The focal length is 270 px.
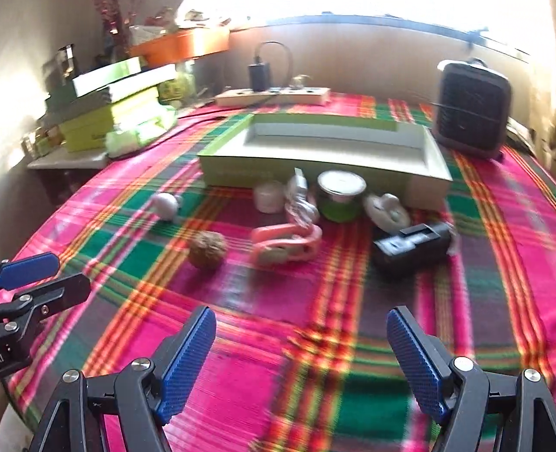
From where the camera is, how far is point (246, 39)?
64.0 cm

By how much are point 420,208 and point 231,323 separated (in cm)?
18.5

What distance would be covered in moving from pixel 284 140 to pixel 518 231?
12.02 inches

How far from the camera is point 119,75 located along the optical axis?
482mm

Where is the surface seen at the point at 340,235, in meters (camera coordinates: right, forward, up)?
(0.048, 0.202, -0.008)

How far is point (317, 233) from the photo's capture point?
0.594 ft

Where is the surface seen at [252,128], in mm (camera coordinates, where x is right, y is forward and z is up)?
(-39, 371, 141)

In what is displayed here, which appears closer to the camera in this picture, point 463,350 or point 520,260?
point 463,350

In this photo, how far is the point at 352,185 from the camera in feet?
0.651

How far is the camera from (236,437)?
9.8 centimetres

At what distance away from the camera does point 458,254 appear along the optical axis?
0.564ft

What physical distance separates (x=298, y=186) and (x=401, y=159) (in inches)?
6.46

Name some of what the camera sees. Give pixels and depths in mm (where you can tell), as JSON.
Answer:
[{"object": "walnut", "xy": [208, 250], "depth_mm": 174}, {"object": "white cap", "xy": [269, 196], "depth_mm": 224}, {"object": "pink clip", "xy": [288, 244], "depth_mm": 178}, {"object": "plaid-covered counter", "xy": [518, 274], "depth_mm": 145}, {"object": "green jar", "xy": [340, 196], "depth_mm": 194}, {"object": "open green box", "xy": [327, 157]}]

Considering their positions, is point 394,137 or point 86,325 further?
point 394,137

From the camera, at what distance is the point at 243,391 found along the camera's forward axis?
0.118 meters

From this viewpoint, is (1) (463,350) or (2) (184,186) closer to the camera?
(1) (463,350)

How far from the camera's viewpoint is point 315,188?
0.234m

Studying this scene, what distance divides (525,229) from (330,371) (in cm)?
23.9
